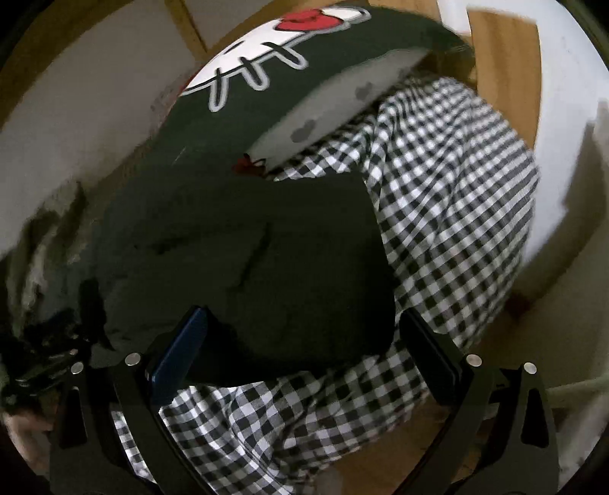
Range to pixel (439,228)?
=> About 147 mm from the camera.
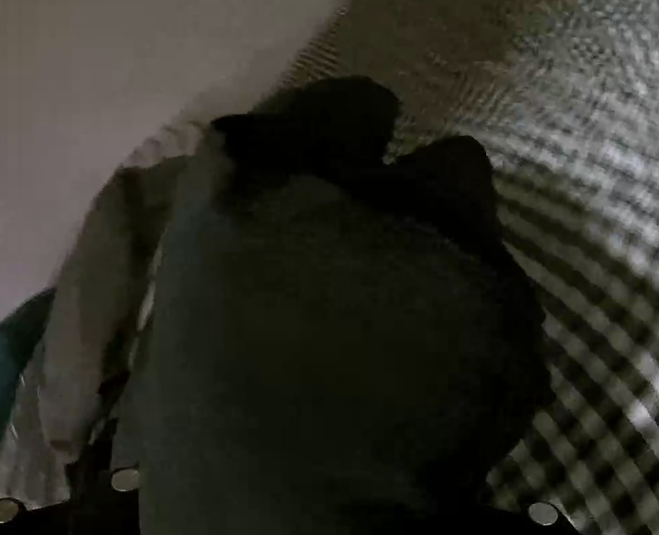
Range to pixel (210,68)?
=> About 900 mm from the camera.
